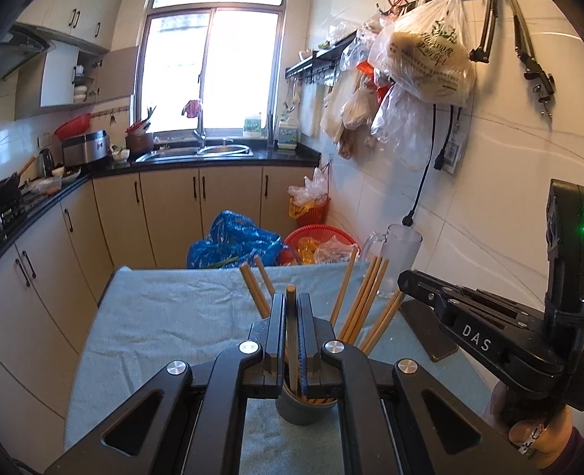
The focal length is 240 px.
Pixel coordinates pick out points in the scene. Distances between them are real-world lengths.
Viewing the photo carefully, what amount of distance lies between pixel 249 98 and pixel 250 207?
95.4cm

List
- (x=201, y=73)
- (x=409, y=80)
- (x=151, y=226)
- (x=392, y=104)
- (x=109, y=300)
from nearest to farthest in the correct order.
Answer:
(x=109, y=300) < (x=409, y=80) < (x=392, y=104) < (x=151, y=226) < (x=201, y=73)

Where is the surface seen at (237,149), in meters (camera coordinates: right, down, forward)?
(-0.362, -0.589, 1.475)

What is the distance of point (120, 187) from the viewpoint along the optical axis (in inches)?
43.42

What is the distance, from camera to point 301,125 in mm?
1541

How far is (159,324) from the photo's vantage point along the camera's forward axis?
350 mm

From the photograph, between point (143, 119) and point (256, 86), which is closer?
point (143, 119)

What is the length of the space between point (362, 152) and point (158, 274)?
34.38 inches

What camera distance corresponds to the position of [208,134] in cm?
165.0

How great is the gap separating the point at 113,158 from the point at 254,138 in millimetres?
1077

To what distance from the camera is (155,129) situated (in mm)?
1518

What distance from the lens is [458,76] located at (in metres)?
0.328

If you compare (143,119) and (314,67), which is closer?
(314,67)

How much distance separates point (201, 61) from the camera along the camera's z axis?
136.0 centimetres

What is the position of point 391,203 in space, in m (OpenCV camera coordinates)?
(0.352, -0.121, 0.774)

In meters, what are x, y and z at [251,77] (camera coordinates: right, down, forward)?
(-0.319, -1.271, 1.537)

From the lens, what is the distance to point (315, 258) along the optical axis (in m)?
0.918

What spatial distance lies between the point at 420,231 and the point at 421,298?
575 millimetres

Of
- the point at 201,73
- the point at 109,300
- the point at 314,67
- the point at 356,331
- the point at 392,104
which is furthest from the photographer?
the point at 201,73

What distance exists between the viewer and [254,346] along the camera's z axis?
77 millimetres

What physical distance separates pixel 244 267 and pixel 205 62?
1.918 m

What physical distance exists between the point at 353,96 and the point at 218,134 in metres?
1.241

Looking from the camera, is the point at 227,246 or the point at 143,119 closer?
the point at 227,246
